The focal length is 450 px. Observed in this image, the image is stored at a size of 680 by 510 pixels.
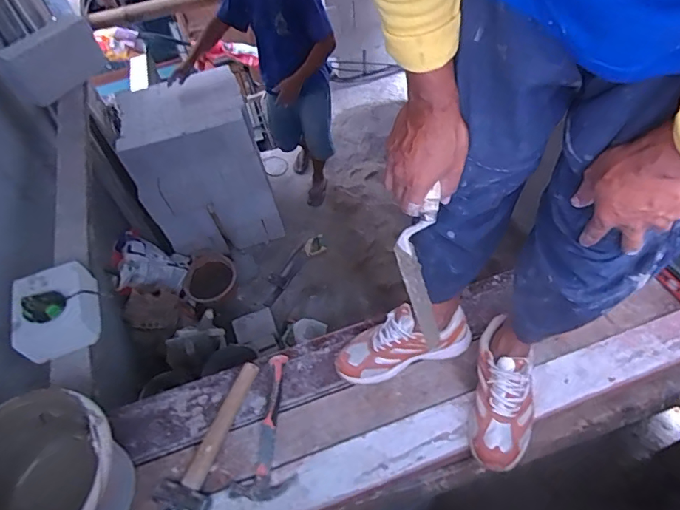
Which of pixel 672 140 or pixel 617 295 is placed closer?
pixel 672 140

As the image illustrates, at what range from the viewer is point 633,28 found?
332 mm

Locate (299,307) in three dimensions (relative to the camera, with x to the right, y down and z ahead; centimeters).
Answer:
(-20.6, 27.2, 235.1)

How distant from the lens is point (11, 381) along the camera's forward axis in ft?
4.412

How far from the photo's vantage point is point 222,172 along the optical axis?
7.336 ft

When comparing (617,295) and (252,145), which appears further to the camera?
(252,145)

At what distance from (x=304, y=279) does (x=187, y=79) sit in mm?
1122

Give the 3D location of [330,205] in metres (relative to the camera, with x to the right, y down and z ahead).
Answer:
(-0.052, -0.296, 2.689)

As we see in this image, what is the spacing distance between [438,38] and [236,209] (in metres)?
2.081

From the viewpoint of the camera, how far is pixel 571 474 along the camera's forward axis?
1912mm

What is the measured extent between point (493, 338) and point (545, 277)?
0.793ft

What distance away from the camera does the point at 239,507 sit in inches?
32.47

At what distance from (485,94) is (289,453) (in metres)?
0.721

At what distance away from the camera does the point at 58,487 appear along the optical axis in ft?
2.764

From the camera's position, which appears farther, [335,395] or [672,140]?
[335,395]

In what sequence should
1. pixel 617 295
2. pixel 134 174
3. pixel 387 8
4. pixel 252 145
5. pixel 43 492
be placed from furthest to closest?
pixel 252 145
pixel 134 174
pixel 43 492
pixel 617 295
pixel 387 8

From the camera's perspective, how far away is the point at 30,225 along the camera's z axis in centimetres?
161.1

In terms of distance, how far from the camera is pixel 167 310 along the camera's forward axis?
6.778 feet

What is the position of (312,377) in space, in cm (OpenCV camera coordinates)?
(-5.8, 25.9, 96.3)

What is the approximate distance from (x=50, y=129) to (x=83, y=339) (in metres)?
1.017

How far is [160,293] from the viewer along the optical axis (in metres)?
2.076

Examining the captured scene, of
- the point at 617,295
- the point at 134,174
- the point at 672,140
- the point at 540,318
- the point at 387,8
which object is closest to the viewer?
the point at 672,140

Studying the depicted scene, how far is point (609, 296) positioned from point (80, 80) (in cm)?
198.1
